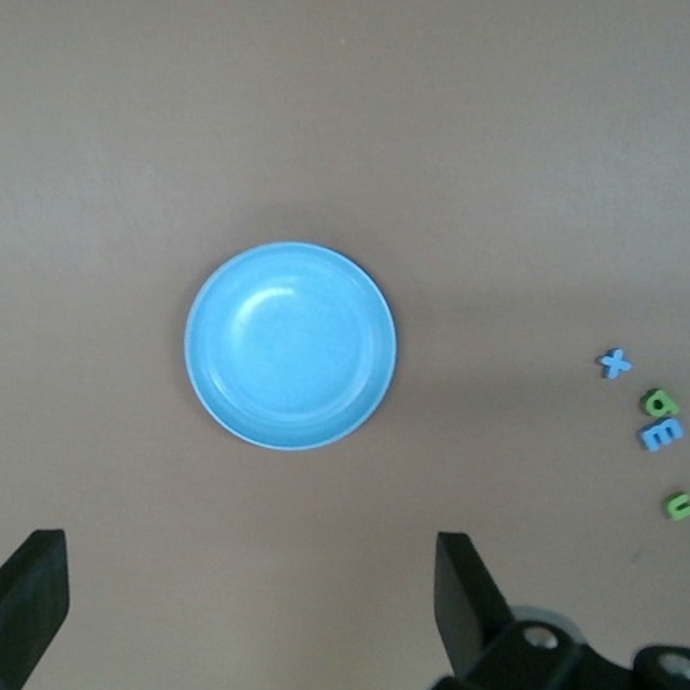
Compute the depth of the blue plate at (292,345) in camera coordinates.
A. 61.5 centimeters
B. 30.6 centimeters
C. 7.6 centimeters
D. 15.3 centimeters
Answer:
A. 61.5 centimeters
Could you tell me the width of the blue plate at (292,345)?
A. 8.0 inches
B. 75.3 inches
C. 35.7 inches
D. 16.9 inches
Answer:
A. 8.0 inches
